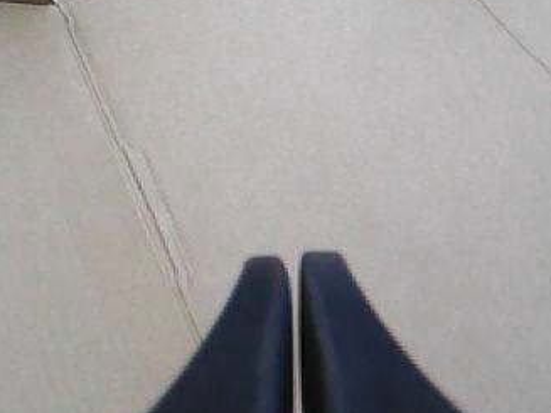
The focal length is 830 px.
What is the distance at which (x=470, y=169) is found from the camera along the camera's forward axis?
12.81 inches

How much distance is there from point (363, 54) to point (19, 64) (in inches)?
6.02

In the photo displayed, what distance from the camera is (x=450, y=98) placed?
34.6 centimetres

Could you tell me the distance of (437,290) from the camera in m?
0.297

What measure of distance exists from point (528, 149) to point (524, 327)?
7.7 centimetres

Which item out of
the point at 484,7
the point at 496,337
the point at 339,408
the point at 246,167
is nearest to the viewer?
the point at 339,408

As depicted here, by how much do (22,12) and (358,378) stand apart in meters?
0.345

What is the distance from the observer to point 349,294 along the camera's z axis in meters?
0.104

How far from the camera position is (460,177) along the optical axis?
1.059 feet

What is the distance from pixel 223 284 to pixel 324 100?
0.094 metres

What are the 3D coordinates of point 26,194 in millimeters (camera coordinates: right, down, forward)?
(-97, -5, 328)

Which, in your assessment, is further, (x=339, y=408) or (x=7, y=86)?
(x=7, y=86)

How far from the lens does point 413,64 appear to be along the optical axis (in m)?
0.358

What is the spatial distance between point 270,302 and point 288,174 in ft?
0.745

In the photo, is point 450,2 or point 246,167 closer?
point 246,167

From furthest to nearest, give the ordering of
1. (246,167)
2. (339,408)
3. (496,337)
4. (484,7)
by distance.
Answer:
(484,7)
(246,167)
(496,337)
(339,408)

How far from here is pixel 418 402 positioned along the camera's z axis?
81 millimetres

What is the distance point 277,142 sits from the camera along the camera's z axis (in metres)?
0.337

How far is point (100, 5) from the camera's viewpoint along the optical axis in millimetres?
388

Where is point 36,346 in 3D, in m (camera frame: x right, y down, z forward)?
(-0.081, 0.046, 0.292)

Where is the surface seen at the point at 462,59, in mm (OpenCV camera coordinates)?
(82, -64, 358)

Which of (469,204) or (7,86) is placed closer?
(469,204)

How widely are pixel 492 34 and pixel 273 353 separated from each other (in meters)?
0.306
